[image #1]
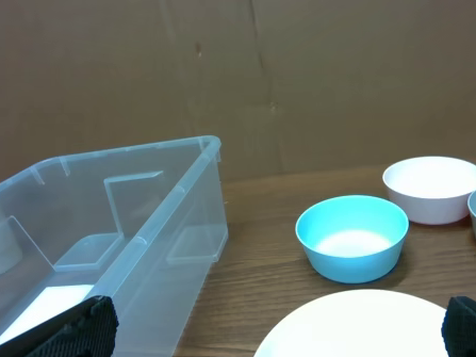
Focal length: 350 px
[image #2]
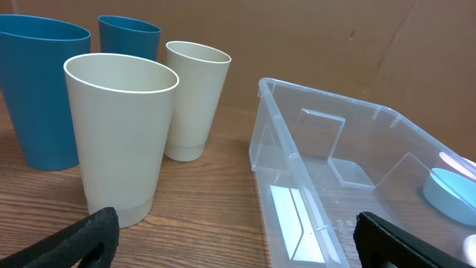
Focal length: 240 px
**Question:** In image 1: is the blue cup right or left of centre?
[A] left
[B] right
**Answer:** B

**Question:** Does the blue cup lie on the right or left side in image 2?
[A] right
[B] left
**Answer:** B

